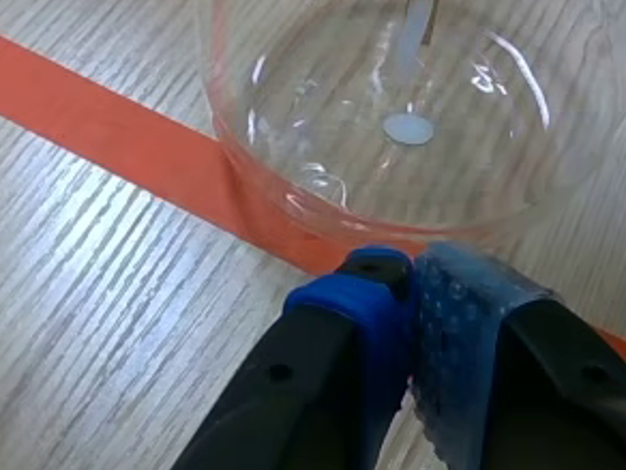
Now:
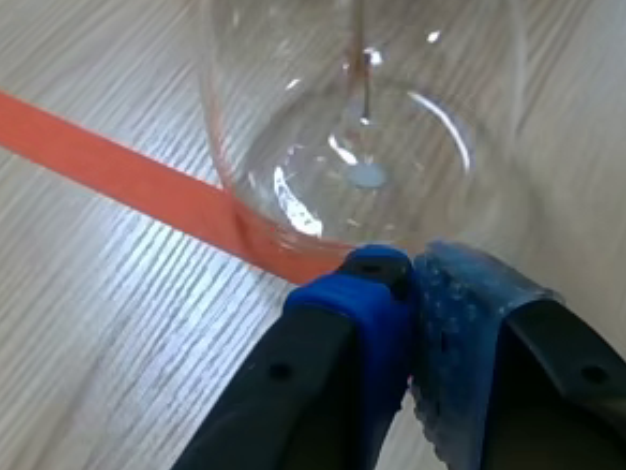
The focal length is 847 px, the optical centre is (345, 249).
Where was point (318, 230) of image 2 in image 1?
[342, 200]
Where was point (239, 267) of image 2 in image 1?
[232, 247]
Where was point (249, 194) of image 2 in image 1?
[250, 143]
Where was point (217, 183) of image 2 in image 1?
[204, 125]
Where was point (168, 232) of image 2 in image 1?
[130, 193]
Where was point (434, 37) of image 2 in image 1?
out of view
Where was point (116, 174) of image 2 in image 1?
[57, 108]
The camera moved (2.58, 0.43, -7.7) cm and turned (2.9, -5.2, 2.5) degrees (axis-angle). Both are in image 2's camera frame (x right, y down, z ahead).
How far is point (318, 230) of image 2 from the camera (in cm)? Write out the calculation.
Match in image 1: (342, 200)
Lens distortion: small
With the camera's turn undone = (342, 200) rotated by (-2.9, 5.2, -2.5) degrees = (418, 241)
Shift in x = 418 - 318 = 100 px
Pixels from centre = 418 - 345 = 73 px
Depth = (focal length · move right - pixels from centre · move ahead) / shift = (847 · 2.58 - 73 · (-7.7)) / 100 = (2185.26 - (-562.1)) / 100 = 2747.36 / 100 = 27.5 cm
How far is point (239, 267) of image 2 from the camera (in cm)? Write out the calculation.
Match in image 1: (232, 247)
Lens distortion: small
With the camera's turn undone = (232, 247) rotated by (-2.9, 5.2, -2.5) degrees = (310, 293)
Shift in x = 310 - 239 = 71 px
Pixels from centre = 310 - 345 = -35 px
Depth = (focal length · move right - pixels from centre · move ahead) / shift = (847 · 2.58 - (-35) · (-7.7)) / 71 = (2185.26 - 269.5) / 71 = 1915.76 / 71 = 27.0 cm
